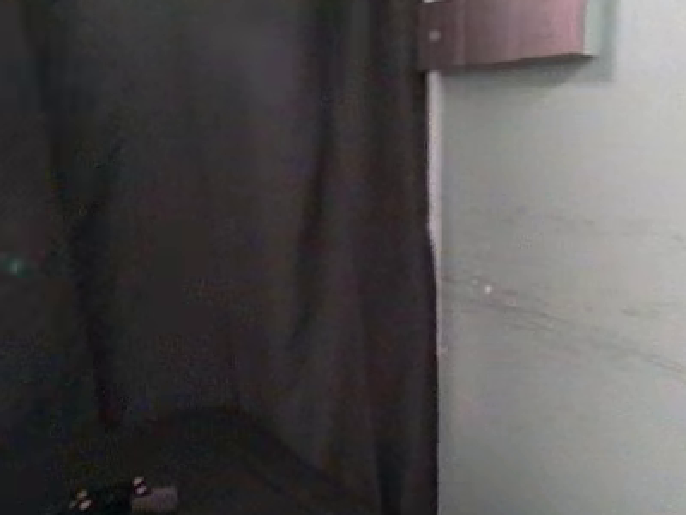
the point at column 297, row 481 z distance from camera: 780 millimeters
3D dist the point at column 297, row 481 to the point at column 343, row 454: 297 millimeters
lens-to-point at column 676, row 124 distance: 702 millimeters
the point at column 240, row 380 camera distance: 1023 millimeters
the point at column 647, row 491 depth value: 778 millimeters
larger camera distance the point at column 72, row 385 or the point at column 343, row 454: the point at column 343, row 454
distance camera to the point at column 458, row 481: 1050 millimeters
